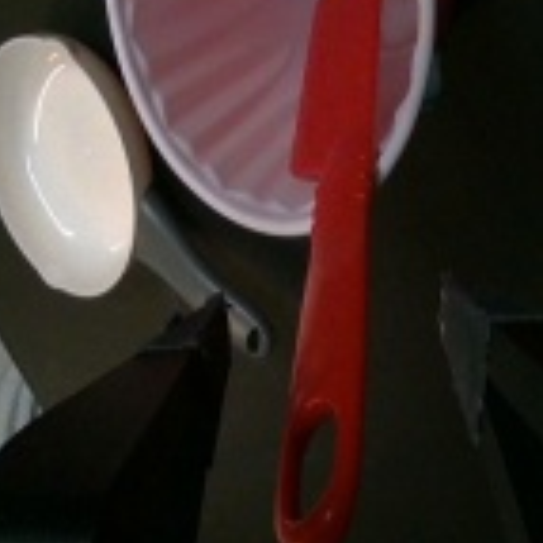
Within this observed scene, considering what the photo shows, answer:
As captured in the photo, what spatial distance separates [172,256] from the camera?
33.0 centimetres

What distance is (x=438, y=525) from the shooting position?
30.8cm

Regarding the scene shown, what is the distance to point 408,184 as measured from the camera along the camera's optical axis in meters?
0.265

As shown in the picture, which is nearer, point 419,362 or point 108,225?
point 419,362

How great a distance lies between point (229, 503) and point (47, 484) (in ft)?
1.096

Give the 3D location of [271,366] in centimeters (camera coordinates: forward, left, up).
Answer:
(34.3, 0.0, -4.0)

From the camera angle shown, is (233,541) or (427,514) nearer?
(427,514)

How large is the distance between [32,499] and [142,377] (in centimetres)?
3.1

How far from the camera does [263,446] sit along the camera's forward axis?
365mm

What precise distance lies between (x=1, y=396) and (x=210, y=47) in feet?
2.241

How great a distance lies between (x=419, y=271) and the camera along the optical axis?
0.274 m

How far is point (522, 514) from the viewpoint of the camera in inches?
4.29

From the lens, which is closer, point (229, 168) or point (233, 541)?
point (229, 168)

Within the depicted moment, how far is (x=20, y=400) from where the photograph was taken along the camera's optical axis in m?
0.782

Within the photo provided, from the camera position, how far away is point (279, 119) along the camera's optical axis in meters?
0.215

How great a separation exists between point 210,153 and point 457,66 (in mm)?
109

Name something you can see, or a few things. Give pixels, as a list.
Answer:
- knife [332, 260]

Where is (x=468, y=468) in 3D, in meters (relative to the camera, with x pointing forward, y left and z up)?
(0.288, -0.097, -0.072)
